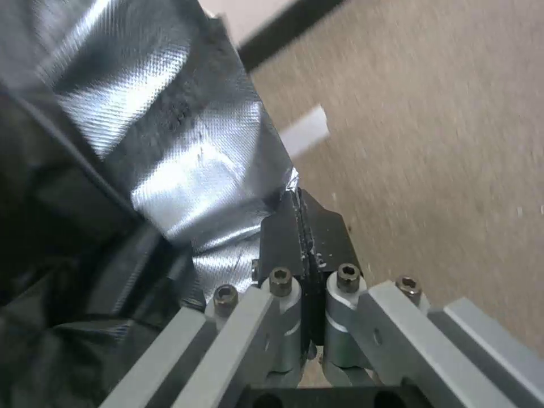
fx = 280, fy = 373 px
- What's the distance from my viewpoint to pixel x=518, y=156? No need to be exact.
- 0.32 m.
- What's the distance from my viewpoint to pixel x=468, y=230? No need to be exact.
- 0.32 m.
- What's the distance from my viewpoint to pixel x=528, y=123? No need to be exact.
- 0.32 m.
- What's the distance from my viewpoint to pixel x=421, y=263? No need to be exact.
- 0.33 m.
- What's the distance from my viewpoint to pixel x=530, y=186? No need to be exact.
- 0.30 m.
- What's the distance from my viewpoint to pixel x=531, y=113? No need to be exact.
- 0.32 m.
